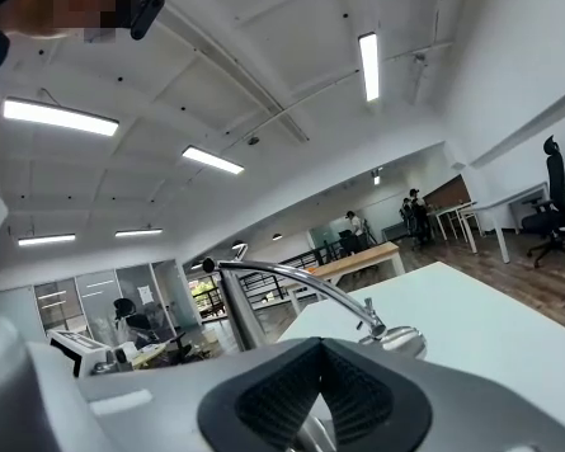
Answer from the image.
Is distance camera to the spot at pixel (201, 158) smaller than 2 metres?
Nope.

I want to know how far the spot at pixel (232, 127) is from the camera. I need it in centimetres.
About 346.1 centimetres.

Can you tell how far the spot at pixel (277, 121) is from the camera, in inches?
About 133.4 inches.

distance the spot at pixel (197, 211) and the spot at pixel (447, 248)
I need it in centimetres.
Approximately 655.2 centimetres.

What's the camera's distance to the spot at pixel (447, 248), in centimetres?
I'd say 303.2 centimetres.

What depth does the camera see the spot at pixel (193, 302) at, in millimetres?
About 5290 millimetres from the camera.

